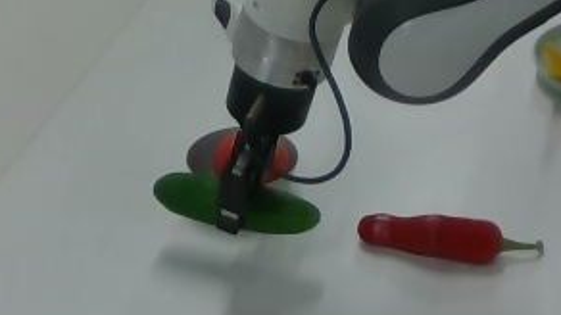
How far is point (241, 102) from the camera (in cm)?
101.5
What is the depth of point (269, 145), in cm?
105.0
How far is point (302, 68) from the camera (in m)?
0.969
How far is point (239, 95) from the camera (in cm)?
101.4
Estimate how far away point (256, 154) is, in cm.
103.1
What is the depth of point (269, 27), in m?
0.951
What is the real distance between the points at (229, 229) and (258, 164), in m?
0.078
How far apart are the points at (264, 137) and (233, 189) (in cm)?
5.4
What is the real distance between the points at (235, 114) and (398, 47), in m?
0.212
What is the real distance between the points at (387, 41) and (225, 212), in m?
0.288
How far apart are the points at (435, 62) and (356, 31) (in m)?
0.063
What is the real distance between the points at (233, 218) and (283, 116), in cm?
12.5
